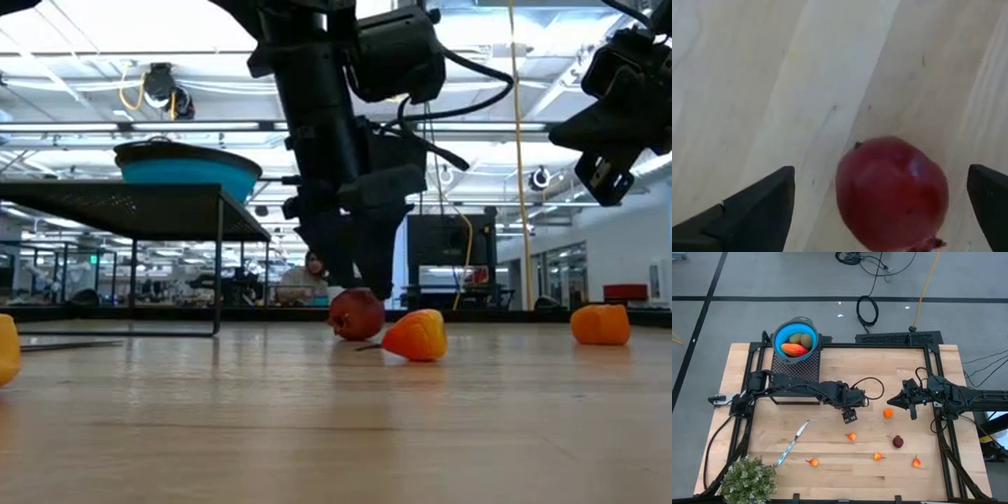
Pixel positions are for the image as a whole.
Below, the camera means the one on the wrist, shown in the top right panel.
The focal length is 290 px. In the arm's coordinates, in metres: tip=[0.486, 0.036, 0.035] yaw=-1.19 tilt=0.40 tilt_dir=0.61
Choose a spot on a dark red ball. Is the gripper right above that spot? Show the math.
Dark red ball: pixel (891, 195)
Going straight down, the gripper lands at: (880, 175)
Offset right in the picture: about 0.004 m
Offset up in the picture: about -0.006 m
Picture right, in the arm's axes = (cos(yaw), sin(yaw)) = (cos(-1.19), sin(-1.19)) = (0.372, -0.928)
Picture up, in the arm's axes = (-sin(yaw), cos(yaw)) = (0.928, 0.372)
Move = offset right * picture right + offset up * picture up = 0.004 * (0.372, -0.928) + (-0.006) * (0.928, 0.372) = (-0.004, -0.006) m
Goal = tip + move = (0.486, 0.036) + (-0.004, -0.006) = (0.482, 0.030) m
Distance to move = sqrt((-0.004)^2 + (-0.006)^2) = 0.007 m
Lined up (within 0.02 m)? 0.007 < 0.02, so yes
